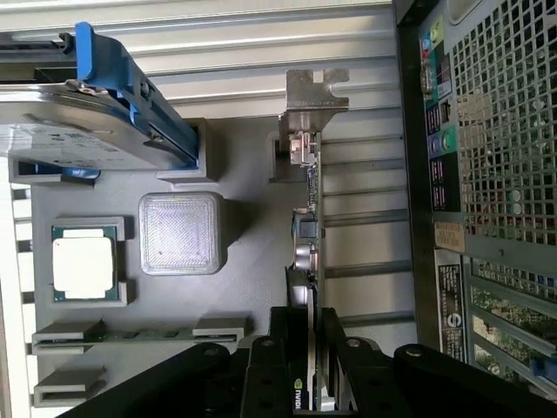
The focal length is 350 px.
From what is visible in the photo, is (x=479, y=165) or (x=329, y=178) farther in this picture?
(x=329, y=178)

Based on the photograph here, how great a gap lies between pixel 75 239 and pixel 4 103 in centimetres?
14.9

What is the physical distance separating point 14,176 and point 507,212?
0.931 feet

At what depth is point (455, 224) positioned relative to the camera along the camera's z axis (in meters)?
0.213

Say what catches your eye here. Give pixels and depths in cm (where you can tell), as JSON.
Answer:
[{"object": "gpu", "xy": [309, 196]}, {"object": "tray", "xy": [244, 260], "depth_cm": 25.6}, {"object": "processor chip", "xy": [83, 266], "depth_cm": 23.9}, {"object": "RAM stick", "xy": [131, 332], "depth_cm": 25.4}]

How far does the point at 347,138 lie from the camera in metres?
0.262

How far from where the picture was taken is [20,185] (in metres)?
0.259

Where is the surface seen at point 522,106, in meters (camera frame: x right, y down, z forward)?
(0.107, -0.046, 0.149)

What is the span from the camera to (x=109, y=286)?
0.240 m

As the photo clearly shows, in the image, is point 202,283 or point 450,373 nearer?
point 450,373

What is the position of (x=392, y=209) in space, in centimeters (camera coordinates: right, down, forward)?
(8.6, -0.2, 26.3)

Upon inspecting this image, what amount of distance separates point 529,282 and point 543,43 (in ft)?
0.330

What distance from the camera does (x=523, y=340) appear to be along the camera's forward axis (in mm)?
213

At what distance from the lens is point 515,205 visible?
15.9cm

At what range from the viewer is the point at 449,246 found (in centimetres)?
22.2

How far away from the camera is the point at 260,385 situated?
0.088 metres

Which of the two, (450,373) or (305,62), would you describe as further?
(305,62)

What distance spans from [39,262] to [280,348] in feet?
0.755
